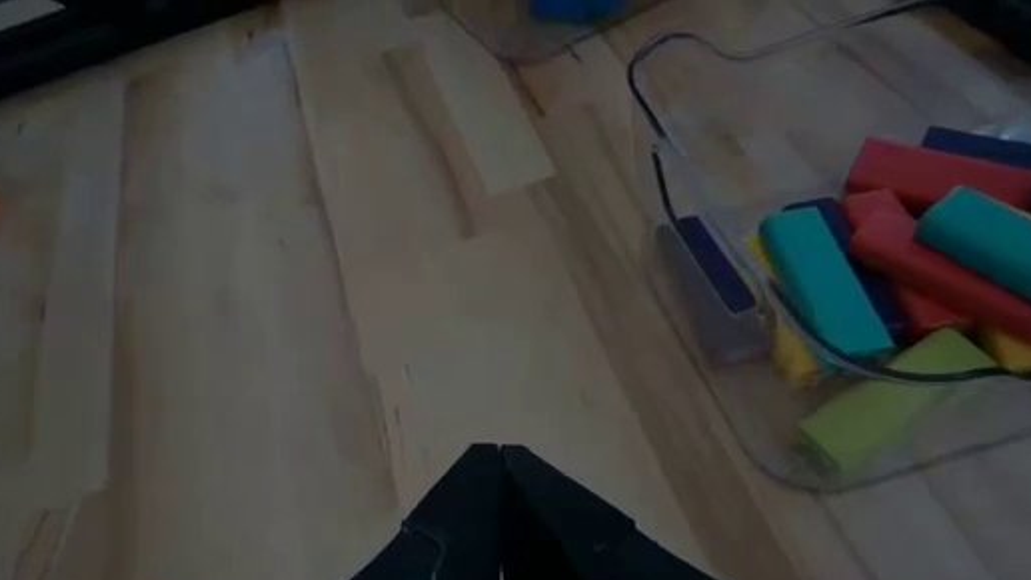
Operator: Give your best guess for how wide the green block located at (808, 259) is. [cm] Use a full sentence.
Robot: Width-wise, the green block located at (808, 259) comes in at 2.5 centimetres.
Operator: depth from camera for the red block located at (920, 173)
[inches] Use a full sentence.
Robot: The red block located at (920, 173) lies at roughly 11.5 inches from the camera.
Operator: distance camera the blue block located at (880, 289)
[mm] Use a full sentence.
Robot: Measured from the camera, the blue block located at (880, 289) is 271 millimetres away.
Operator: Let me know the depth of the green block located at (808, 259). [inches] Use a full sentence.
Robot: The green block located at (808, 259) has a depth from the camera of 10.6 inches.
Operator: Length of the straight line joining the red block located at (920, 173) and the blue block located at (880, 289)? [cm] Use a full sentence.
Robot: The vector from the red block located at (920, 173) to the blue block located at (880, 289) has a length of 6.7 centimetres.
